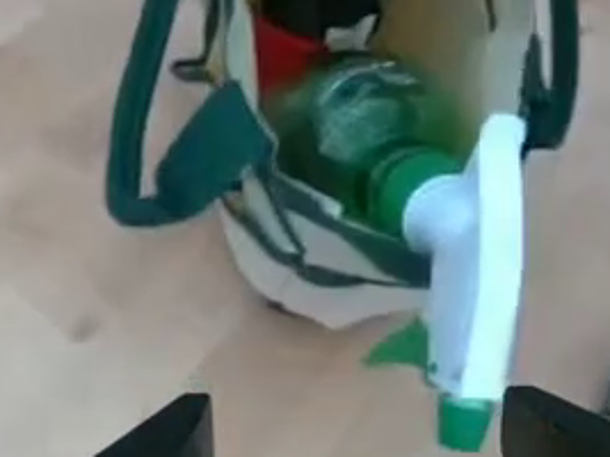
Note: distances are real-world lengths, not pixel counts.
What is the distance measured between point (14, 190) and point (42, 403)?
10.3cm

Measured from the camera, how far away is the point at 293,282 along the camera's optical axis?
0.278 metres

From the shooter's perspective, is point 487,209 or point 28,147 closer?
point 487,209

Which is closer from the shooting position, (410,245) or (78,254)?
(410,245)

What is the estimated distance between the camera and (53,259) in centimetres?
34.5

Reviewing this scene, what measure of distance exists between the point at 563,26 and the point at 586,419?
0.907 feet

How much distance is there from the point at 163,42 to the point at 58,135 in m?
0.108

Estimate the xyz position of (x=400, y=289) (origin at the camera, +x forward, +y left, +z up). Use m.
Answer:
(0.246, -0.031, -0.020)

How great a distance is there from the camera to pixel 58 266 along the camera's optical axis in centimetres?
34.5

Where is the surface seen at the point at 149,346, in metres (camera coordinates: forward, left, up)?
(0.341, 0.073, -0.055)

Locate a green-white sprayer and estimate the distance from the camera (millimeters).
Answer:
(464, 268), 201 millimeters

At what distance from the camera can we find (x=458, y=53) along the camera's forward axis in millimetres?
307

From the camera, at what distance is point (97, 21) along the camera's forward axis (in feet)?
1.294

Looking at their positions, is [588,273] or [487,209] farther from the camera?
[588,273]

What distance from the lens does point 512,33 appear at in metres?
0.278

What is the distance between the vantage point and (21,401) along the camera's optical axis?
320 mm

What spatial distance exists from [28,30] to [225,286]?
16.8 cm

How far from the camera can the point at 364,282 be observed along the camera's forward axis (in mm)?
255
